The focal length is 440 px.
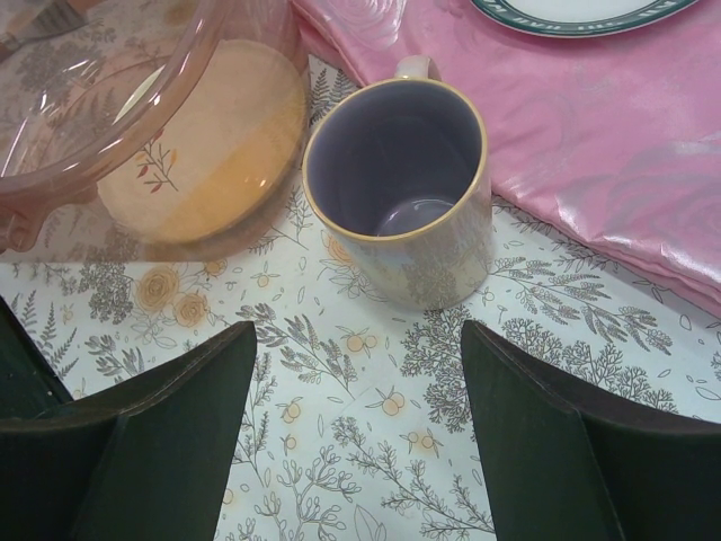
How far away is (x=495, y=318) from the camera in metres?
0.275

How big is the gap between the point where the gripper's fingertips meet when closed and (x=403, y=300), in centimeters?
12.7

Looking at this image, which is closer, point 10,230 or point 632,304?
point 10,230

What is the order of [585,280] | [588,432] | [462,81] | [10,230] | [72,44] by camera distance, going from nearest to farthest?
1. [588,432]
2. [10,230]
3. [585,280]
4. [462,81]
5. [72,44]

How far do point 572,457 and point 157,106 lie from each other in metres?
0.204

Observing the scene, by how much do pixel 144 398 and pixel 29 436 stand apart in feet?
0.108

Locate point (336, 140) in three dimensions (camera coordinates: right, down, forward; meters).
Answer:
(-0.012, -0.068, 0.223)

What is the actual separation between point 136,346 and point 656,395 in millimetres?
355

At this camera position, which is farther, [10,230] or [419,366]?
[419,366]

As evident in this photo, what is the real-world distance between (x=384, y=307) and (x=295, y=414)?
92 mm

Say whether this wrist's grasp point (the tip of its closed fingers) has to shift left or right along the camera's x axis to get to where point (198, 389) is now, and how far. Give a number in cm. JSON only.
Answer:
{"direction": "left", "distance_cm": 3.5}

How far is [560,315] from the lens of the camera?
264mm

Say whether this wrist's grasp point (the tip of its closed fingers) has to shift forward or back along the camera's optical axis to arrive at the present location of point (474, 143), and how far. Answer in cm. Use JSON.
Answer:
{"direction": "forward", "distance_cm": 5.3}

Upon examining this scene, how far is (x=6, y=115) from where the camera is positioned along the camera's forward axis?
0.517 metres

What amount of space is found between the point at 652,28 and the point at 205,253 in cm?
36.6

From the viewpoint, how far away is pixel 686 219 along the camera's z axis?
24.2 cm

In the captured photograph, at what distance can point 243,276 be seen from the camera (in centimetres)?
34.0

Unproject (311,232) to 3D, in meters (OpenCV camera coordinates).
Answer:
(-0.037, -0.032, 0.336)

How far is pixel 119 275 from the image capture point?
0.378 m

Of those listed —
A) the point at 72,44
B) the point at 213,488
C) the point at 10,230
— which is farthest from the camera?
the point at 72,44

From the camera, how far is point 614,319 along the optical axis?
0.835ft

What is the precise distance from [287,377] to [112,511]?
0.782 ft

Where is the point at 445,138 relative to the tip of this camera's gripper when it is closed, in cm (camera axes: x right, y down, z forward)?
(4.5, -9.0, 8.0)

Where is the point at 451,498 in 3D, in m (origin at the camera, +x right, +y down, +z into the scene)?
(0.051, 0.126, 0.248)

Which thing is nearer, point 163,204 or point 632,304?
point 632,304

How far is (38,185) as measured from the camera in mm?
198

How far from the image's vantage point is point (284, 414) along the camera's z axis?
11.55 inches
